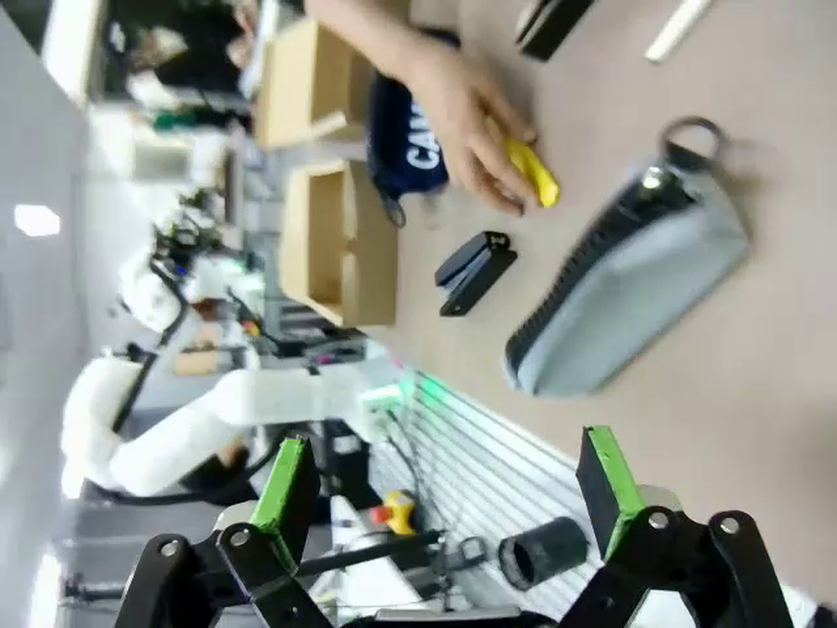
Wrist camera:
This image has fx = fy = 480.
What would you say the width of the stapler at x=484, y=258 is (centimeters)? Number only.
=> 5.2
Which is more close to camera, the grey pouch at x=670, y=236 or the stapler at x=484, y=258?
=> grey pouch
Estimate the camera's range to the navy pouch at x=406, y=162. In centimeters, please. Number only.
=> 55.0
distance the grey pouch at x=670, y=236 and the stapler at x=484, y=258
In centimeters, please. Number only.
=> 24.7
